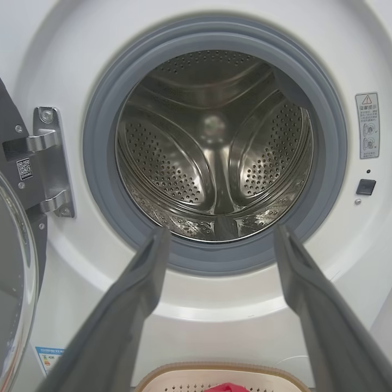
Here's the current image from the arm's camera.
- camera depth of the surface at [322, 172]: 338 mm
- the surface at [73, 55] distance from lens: 293 mm
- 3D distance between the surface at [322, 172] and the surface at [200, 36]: 222 mm
